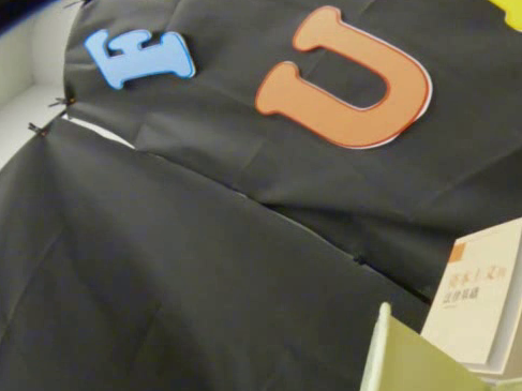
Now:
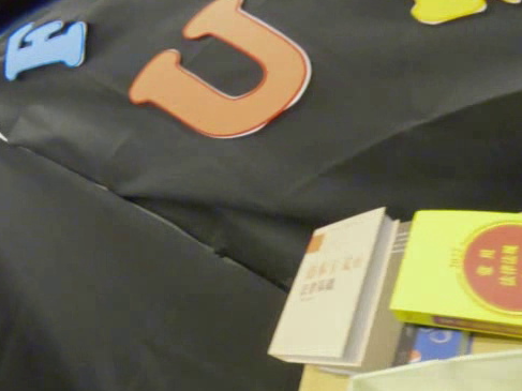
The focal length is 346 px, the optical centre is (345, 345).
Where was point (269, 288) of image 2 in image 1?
[407, 296]
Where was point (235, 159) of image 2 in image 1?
[371, 169]
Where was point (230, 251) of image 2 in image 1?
[369, 259]
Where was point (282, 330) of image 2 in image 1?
[426, 337]
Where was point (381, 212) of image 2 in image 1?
[520, 223]
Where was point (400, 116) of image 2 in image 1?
out of view
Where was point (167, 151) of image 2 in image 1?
[302, 161]
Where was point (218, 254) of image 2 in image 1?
[357, 261]
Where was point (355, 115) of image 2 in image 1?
[483, 126]
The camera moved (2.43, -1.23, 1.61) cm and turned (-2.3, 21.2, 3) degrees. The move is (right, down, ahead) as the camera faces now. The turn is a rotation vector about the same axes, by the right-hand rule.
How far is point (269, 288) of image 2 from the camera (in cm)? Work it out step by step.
In image 1: (407, 296)
Lens distortion: too large to triangulate
Estimated depth ≈ 90.6 cm
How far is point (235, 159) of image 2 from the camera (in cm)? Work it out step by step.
In image 1: (371, 169)
Lens distortion: too large to triangulate
Estimated depth ≈ 53.4 cm
